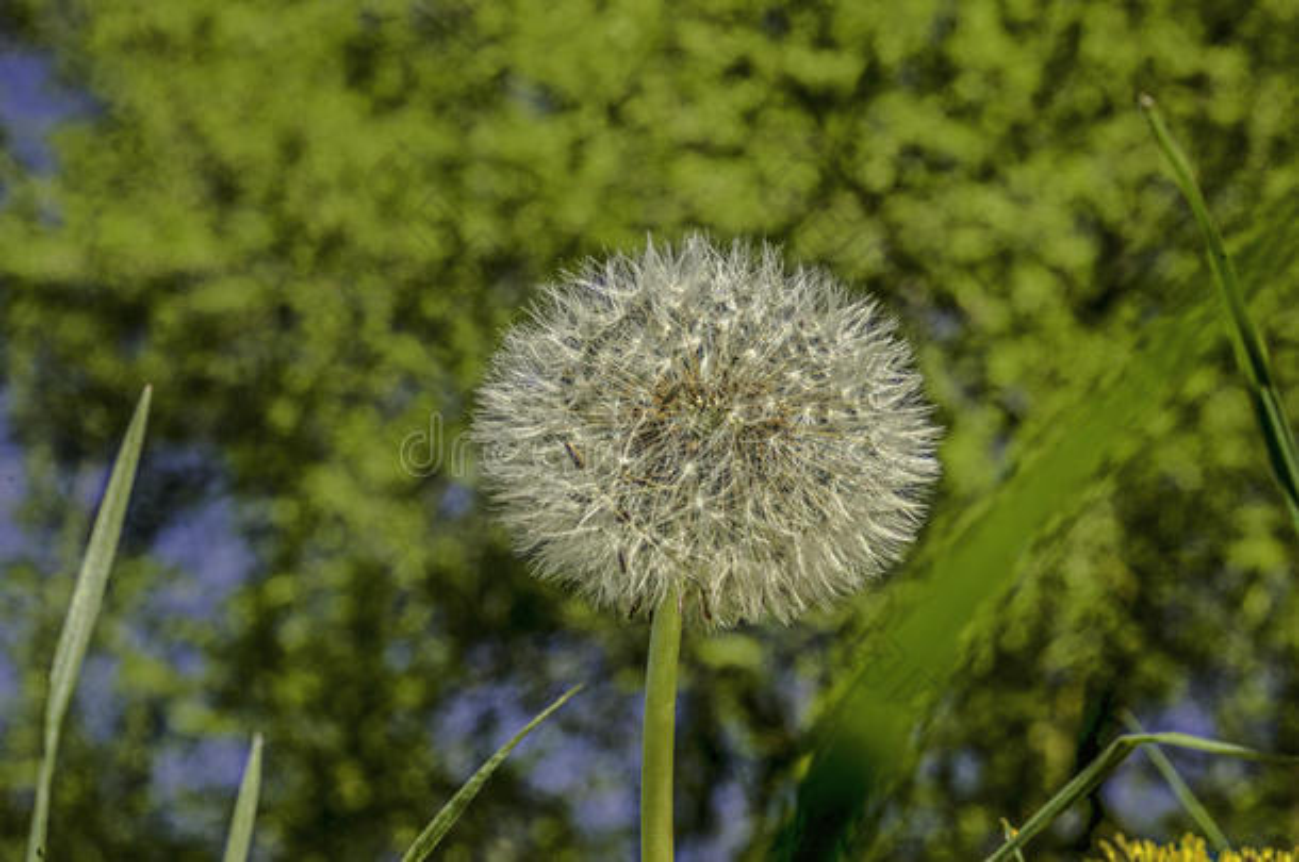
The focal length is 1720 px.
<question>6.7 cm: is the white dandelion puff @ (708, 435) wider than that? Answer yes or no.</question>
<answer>No.</answer>
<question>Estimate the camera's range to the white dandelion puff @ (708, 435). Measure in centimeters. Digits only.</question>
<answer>18.7</answer>
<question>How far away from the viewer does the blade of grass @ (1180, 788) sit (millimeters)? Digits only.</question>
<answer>181</answer>
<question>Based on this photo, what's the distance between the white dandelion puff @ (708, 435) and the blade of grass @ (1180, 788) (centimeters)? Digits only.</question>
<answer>6.2</answer>
